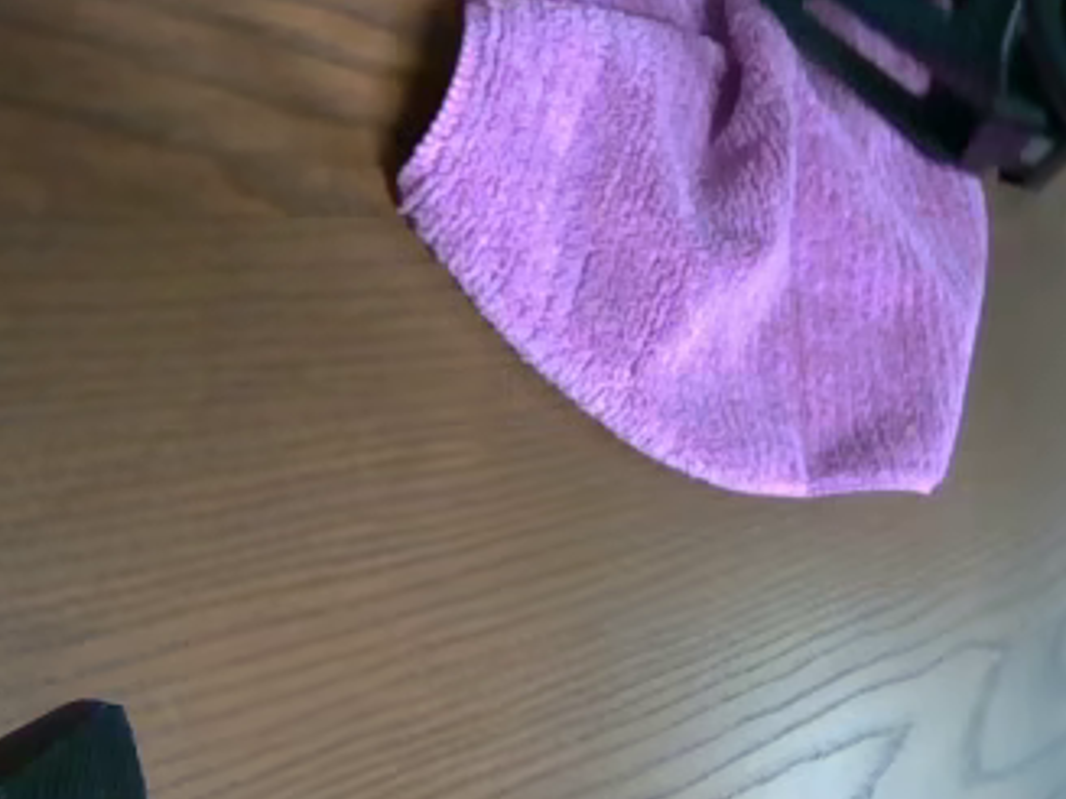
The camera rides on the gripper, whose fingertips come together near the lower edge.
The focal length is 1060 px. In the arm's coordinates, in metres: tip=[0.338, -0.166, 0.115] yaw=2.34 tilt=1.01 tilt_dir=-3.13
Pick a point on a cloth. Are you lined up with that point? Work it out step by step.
Cloth: at (710, 241)
Spot straight below the gripper: (60, 685)
Gap right in the picture ≈ 0.157 m
Gap up in the picture ≈ 0.118 m
Picture right, in the arm's axes = (cos(yaw), sin(yaw)) = (cos(2.34), sin(2.34)) = (-0.696, 0.718)
Picture up, in the arm's axes = (-sin(yaw), cos(yaw)) = (-0.718, -0.696)
Move = gap right × picture right + gap up × picture up = 0.157 × (-0.696, 0.718) + 0.118 × (-0.718, -0.696) = (-0.194, 0.031) m
New position = tip + move = (0.338, -0.166) + (-0.194, 0.031) = (0.144, -0.135) m
Length of the move = √((-0.194)² + 0.031²) = 0.196 m
Lined up (within 0.02 m)? 0.196 ≥ 0.02, so no
